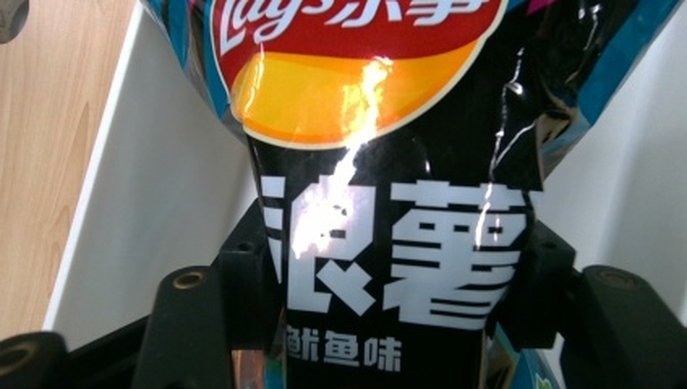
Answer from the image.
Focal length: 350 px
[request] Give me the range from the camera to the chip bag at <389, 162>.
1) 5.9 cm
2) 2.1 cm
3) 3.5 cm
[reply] 1)
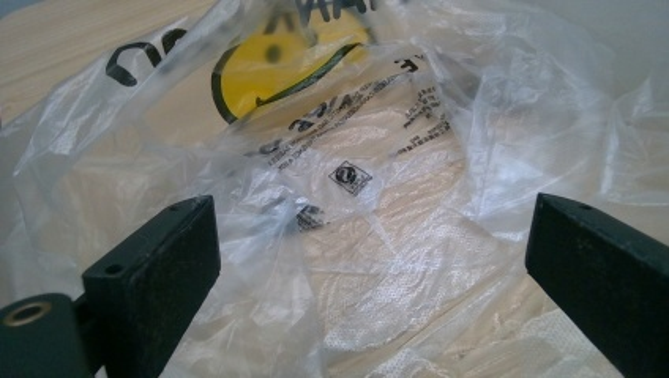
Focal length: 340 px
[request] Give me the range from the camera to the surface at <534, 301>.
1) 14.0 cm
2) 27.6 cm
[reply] 1)
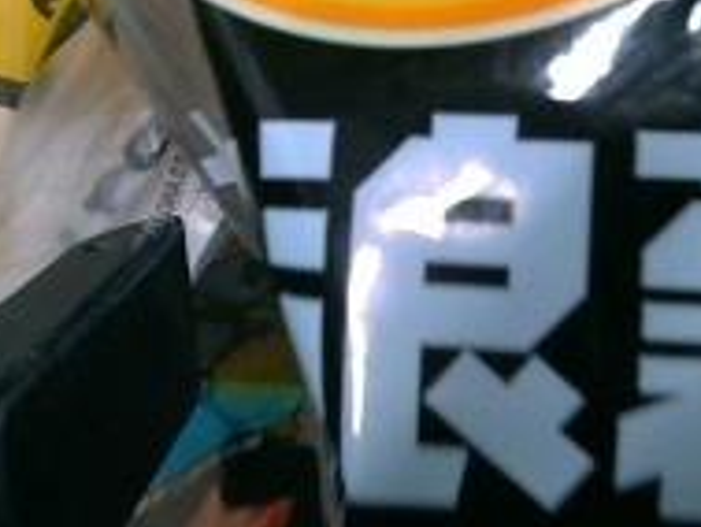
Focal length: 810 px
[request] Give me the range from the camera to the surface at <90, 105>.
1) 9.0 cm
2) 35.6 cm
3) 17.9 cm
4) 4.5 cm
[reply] 3)
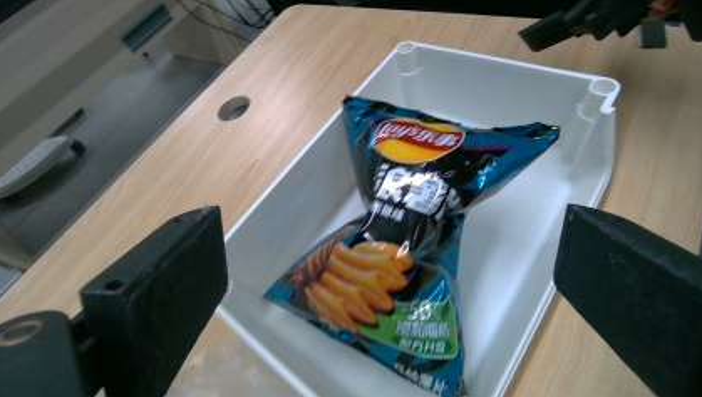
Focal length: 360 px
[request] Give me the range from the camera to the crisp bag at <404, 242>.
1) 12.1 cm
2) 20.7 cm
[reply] 2)
